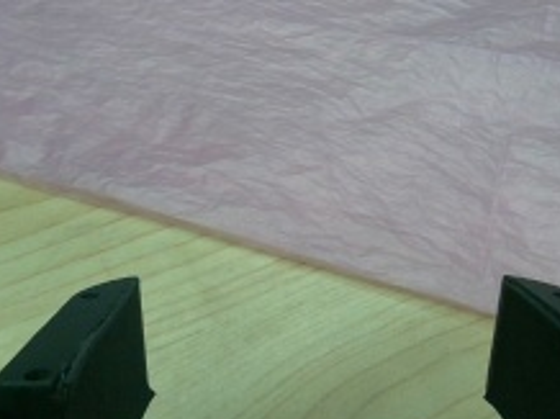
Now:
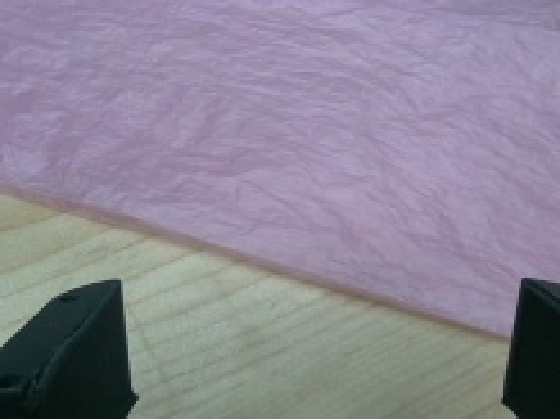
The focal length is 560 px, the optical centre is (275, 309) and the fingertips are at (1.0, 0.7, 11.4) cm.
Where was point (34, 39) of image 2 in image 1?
[38, 56]
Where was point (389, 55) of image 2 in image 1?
[340, 69]
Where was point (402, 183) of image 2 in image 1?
[344, 172]
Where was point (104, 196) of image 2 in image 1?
[91, 181]
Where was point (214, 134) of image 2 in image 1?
[187, 133]
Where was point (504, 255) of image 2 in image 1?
[428, 230]
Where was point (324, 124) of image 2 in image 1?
[282, 125]
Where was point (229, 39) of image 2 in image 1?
[204, 56]
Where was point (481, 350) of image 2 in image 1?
[404, 306]
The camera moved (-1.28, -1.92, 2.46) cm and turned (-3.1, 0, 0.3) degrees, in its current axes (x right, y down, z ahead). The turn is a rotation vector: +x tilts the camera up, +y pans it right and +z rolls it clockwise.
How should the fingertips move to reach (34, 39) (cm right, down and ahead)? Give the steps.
Match in image 1: (38, 56)
Lens distortion: small
Without the rotation = (38, 56) rotated by (3.1, 0, -0.3) degrees = (30, 20)
Parallax in y = 20 − 39 = -19 px
Pixels from centre = 20 − 309 = -289 px
Depth = (focal length × move down − pixels from centre × move ahead) ÷ parallax = (560 × (-1.92) − (-289) × 2.46) ÷ (-19) = (-1075.2 − (-710.94)) ÷ (-19) = -364.26 ÷ (-19) = 19.2 cm
Right of the camera = (x − centre x) × depth ÷ focal length = (34 − 275) × 19.2 ÷ 560 = -8.3 cm
Down from the camera = (y − centre y) × depth ÷ focal length = (39 − 309) × 19.2 ÷ 560 = -9.3 cm
From the fingertips = (right, down, depth) − fingertips = (-8.3, -9.3, 19.2) − (1.0, 0.7, 11.4) = (-9.3, -10.0, 7.8) cm
Between the fingers? no
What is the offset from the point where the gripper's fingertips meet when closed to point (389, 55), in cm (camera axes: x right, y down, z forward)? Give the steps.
Match in image 1: (340, 69)
Lens distortion: small
Without the rotation = (340, 69) rotated by (3.1, 0, -0.3) degrees = (340, 32)
Parallax in x = 340 − 389 = -49 px
Pixels from centre = 340 − 275 = 65 px
Depth = (focal length × move right − pixels from centre × move ahead) ÷ parallax = (560 × (-1.28) − 65 × 2.46) ÷ (-49) = (-716.8 − 159.9) ÷ (-49) = -876.7 ÷ (-49) = 17.9 cm
Right of the camera = (x − centre x) × depth ÷ focal length = (389 − 275) × 17.9 ÷ 560 = 3.6 cm
Down from the camera = (y − centre y) × depth ÷ focal length = (55 − 309) × 17.9 ÷ 560 = -8.1 cm
From the fingertips = (right, down, depth) − fingertips = (3.6, -8.1, 17.9) − (1.0, 0.7, 11.4) = (2.6, -8.8, 6.5) cm
Between the fingers? no
